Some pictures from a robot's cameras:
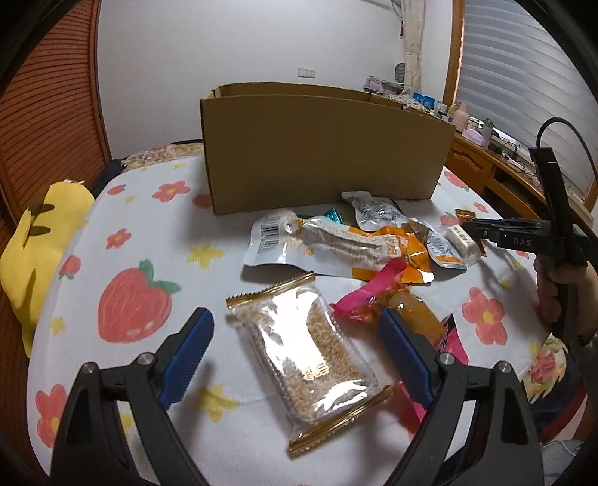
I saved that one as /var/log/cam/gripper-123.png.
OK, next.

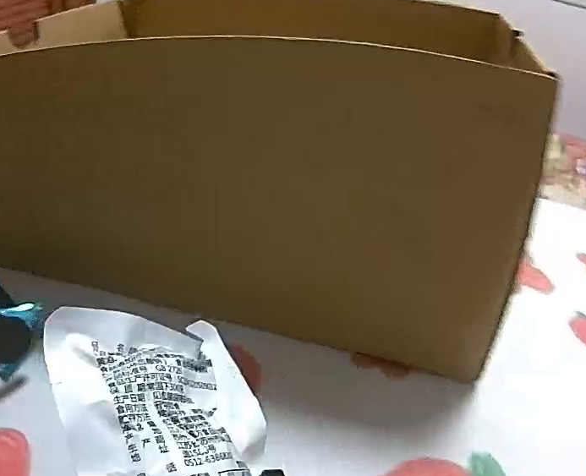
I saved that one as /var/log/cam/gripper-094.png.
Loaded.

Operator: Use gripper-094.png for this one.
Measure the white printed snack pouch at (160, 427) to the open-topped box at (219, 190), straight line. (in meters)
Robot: 0.102
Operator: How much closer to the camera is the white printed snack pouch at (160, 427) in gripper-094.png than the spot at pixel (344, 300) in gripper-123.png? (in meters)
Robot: 0.049
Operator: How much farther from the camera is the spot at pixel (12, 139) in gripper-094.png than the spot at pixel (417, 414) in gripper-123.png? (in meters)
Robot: 0.106
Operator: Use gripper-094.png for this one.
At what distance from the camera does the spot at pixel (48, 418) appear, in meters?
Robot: 0.172
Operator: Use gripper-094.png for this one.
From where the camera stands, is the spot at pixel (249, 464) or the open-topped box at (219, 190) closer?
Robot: spot at pixel (249, 464)
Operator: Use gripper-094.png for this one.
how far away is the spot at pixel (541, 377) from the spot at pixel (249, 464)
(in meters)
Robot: 0.146
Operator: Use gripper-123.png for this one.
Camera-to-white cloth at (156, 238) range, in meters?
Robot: 0.200
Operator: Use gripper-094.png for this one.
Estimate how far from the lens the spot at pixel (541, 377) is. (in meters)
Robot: 0.201
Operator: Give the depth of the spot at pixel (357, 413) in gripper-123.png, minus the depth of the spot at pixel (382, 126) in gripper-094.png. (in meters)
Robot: -0.062
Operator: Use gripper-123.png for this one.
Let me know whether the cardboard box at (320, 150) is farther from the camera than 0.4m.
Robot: No.
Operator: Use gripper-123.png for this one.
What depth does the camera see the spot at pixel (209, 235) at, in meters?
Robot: 0.208
